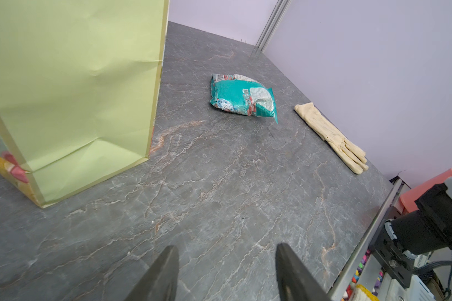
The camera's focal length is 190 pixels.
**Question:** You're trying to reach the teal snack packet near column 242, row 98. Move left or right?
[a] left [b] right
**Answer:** [b] right

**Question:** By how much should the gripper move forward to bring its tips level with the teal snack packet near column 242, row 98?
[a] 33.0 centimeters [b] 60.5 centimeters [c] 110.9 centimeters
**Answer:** [a] 33.0 centimeters

